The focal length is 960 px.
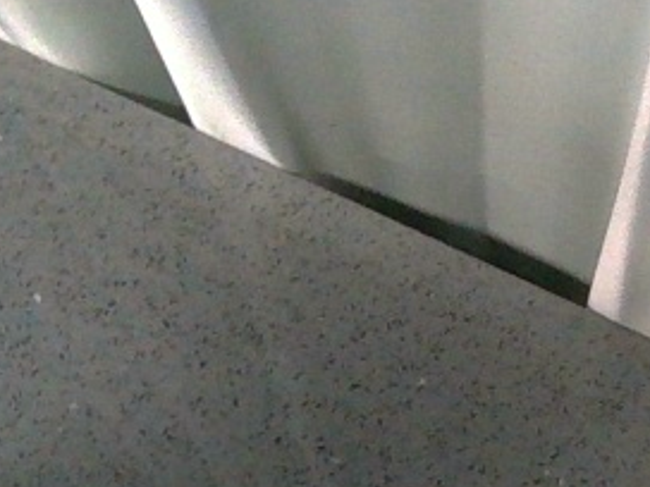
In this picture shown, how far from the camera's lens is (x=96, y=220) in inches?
16.40

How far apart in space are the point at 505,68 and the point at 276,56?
89 mm

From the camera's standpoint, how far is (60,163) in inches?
17.23

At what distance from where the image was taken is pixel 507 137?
0.401 m

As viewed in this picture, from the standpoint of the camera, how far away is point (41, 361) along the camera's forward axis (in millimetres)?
379

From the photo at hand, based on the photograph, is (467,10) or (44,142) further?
(44,142)

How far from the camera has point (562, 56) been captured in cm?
34.8

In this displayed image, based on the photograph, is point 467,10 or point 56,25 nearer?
point 467,10

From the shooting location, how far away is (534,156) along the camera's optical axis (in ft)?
1.310

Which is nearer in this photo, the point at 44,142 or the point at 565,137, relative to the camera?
the point at 565,137

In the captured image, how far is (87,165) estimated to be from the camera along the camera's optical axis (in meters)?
0.435

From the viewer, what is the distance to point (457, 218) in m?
0.461

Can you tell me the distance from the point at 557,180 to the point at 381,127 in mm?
80

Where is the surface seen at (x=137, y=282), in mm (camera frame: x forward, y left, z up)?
(395, 72, -17)

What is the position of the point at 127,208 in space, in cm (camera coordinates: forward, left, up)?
(41.8, 7.9, 1.3)

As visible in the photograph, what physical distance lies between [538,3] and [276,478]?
0.626ft

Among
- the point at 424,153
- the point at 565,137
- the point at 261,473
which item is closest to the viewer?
the point at 261,473

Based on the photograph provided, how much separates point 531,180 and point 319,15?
11.2cm

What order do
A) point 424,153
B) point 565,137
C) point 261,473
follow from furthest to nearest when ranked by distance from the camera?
point 424,153
point 565,137
point 261,473

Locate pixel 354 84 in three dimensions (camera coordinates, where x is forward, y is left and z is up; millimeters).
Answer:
(406, -14, 64)

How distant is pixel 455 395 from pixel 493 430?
0.020m

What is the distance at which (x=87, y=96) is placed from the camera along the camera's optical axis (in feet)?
1.504

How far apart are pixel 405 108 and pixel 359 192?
0.061 m
